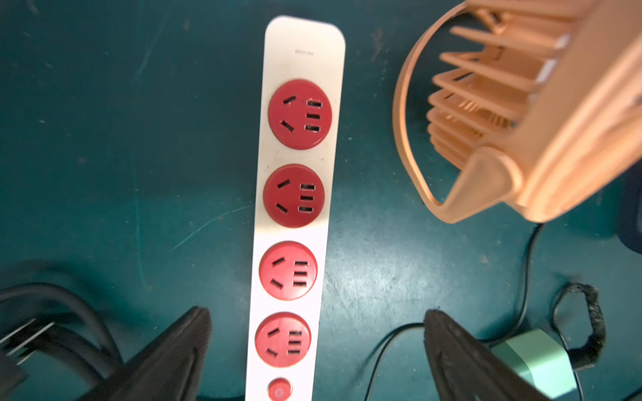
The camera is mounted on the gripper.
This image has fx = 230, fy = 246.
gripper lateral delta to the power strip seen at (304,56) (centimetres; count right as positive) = -0.7
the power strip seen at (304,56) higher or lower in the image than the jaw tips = higher
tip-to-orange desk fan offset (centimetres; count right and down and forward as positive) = 7.1, -7.6, 1.5
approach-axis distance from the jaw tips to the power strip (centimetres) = 8.0
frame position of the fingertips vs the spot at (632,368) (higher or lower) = higher
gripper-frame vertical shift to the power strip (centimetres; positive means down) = -9.6
